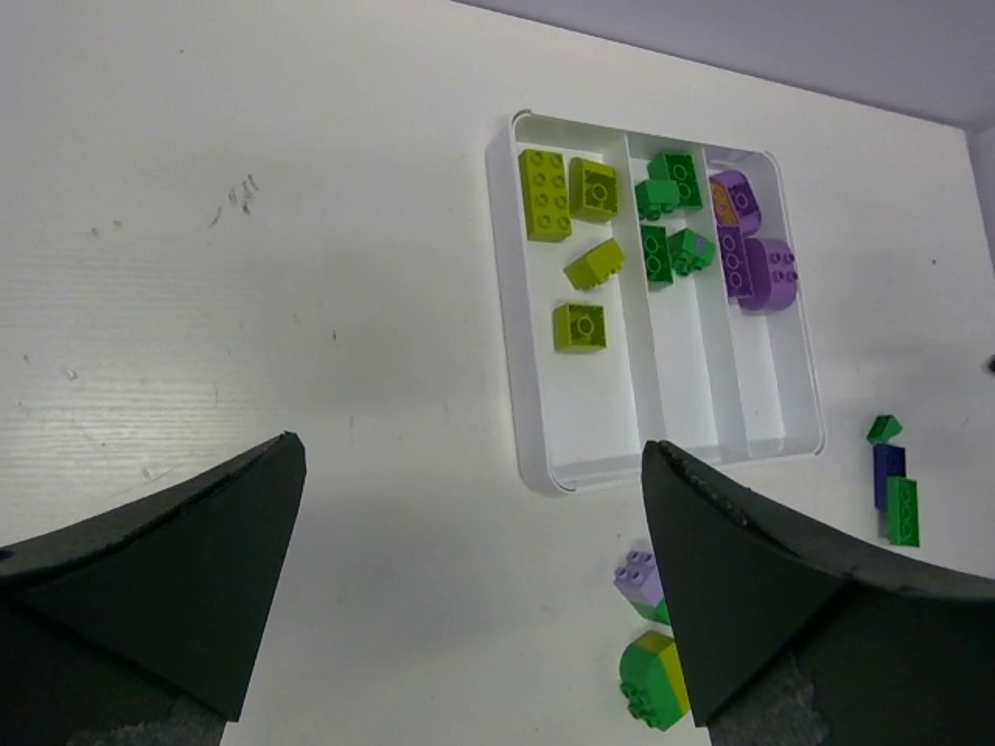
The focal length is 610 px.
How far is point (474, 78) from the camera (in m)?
0.461
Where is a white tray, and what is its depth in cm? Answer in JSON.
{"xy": [703, 373], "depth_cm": 50.7}
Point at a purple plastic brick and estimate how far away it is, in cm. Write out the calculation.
Position in the image: (768, 255)
Opposite edges: (766, 309), (771, 239)
Apparent size = sqrt((771 - 766)^2 + (309 - 239)^2) = 70 px
Real size: about 5.9 cm
Distance = focal length * real size / apparent size = 610 * 5.9 / 70 = 51.4 cm
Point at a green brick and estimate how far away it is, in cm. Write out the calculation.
Position in the image: (544, 174)
Opposite edges: (540, 151), (550, 241)
Apparent size = sqrt((550 - 540)^2 + (241 - 151)^2) = 91 px
Real size: about 6.6 cm
Distance = focal length * real size / apparent size = 610 * 6.6 / 91 = 44.2 cm
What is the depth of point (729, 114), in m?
0.578
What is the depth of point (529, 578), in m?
0.418
